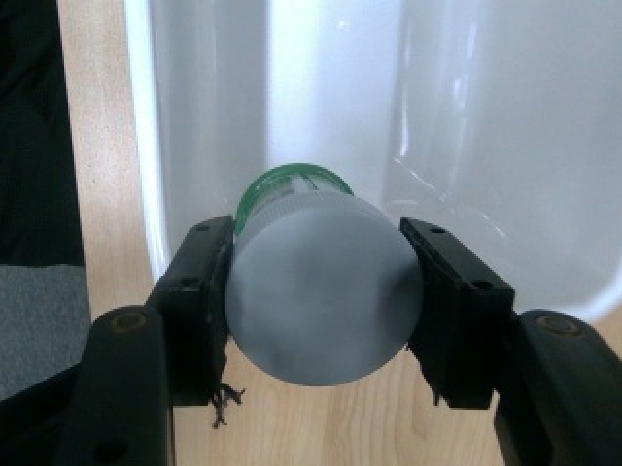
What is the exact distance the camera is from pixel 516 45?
0.853ft

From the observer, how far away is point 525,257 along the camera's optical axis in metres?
0.310

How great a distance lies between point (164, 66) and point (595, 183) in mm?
287

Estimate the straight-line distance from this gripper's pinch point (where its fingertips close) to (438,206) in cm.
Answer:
19.6

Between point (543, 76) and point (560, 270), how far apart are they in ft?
0.451

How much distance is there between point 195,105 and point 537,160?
8.66 inches

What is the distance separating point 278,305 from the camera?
82 mm

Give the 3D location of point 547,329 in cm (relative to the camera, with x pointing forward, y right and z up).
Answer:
(7.1, 3.8, -1.5)

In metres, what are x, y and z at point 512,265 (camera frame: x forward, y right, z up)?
(0.311, 0.141, -0.023)

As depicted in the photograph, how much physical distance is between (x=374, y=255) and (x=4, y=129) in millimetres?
287

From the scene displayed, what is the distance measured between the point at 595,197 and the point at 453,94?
0.417 ft

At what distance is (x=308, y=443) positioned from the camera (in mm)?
339

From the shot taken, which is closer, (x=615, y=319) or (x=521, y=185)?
(x=521, y=185)

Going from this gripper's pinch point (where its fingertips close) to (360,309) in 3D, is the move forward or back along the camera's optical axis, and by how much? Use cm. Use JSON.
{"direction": "back", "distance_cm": 2.9}

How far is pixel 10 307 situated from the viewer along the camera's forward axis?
892 millimetres

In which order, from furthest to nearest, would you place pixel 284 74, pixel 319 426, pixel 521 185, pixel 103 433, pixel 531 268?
pixel 319 426, pixel 531 268, pixel 521 185, pixel 284 74, pixel 103 433

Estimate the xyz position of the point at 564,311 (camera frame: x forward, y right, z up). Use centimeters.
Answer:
(33.1, 18.7, -5.9)

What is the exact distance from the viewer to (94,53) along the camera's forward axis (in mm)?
224

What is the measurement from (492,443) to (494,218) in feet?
0.664

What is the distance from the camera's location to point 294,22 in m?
0.236

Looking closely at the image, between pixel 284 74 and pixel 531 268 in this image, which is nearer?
pixel 284 74

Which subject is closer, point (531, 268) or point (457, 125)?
point (457, 125)

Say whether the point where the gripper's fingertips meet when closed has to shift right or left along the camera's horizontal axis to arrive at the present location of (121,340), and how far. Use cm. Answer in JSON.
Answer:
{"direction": "left", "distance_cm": 2.8}

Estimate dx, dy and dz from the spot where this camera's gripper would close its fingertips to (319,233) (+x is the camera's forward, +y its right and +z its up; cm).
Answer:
(-3.4, 0.3, 0.6)

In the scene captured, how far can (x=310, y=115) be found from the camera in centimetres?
25.4

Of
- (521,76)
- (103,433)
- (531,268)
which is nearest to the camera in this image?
(103,433)

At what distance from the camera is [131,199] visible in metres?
0.253
